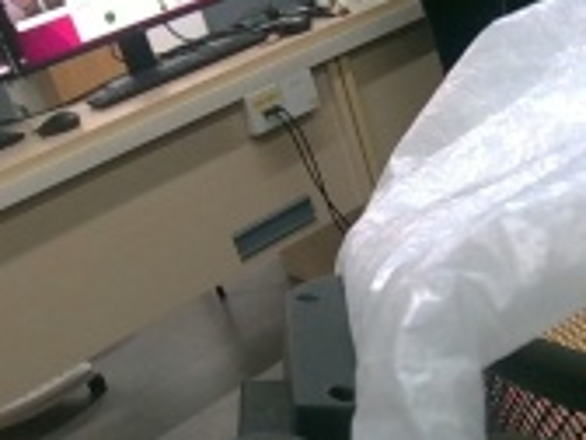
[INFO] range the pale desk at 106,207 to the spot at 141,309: 0.23 m.
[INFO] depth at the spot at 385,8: 1.74 m.
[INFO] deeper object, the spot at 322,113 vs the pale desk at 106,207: The spot at 322,113.
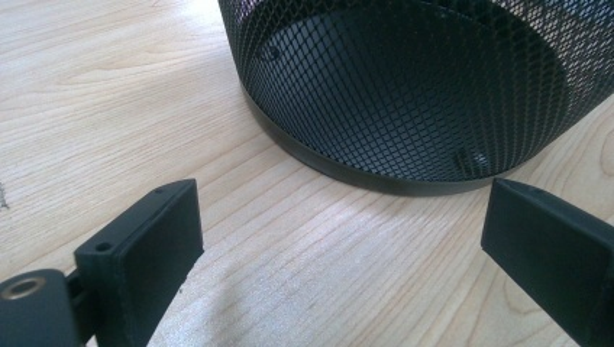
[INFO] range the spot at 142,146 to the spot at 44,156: 0.05 m.
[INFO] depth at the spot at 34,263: 0.12 m.
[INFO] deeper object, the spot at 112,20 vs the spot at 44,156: The spot at 112,20.
